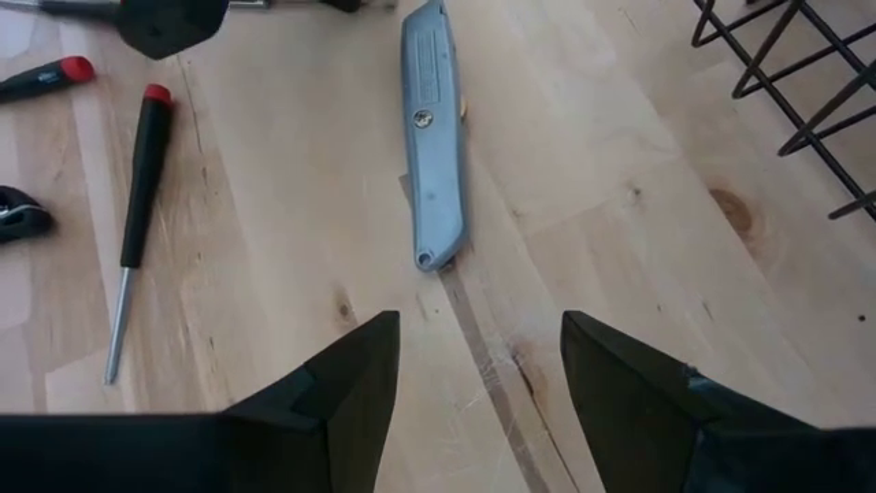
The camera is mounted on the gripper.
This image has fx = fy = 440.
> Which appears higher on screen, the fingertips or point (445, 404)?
The fingertips
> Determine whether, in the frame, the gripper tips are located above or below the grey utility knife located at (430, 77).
Below
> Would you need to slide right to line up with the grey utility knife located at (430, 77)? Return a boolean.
False
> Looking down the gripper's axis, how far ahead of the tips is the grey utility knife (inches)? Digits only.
6
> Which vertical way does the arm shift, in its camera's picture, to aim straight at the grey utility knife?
up
